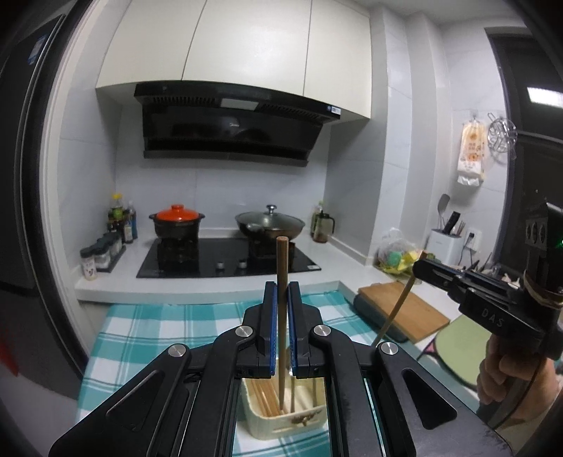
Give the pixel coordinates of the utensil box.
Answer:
[281, 422]

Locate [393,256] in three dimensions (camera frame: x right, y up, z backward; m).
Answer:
(0.503, -0.105, -0.865)

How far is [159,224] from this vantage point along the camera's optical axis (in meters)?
0.779

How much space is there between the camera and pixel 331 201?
127.6cm

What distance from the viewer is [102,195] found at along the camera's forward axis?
2.461 ft

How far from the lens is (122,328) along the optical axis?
0.464 m

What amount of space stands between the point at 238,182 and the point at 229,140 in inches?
10.60

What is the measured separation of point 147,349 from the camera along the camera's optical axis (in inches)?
16.88

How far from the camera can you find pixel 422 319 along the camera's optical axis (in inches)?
21.26

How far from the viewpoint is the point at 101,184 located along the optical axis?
0.722 m

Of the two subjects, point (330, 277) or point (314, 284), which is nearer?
point (314, 284)

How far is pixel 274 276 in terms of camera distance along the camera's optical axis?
81.8 cm

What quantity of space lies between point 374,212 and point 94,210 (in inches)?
49.71

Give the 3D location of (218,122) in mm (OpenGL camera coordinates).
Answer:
(-276, 500, -865)

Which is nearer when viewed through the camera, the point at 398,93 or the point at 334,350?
the point at 334,350

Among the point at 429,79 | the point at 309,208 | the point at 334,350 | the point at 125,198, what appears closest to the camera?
the point at 334,350

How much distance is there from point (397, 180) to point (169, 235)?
41.39 inches

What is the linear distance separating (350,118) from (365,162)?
10.18 inches
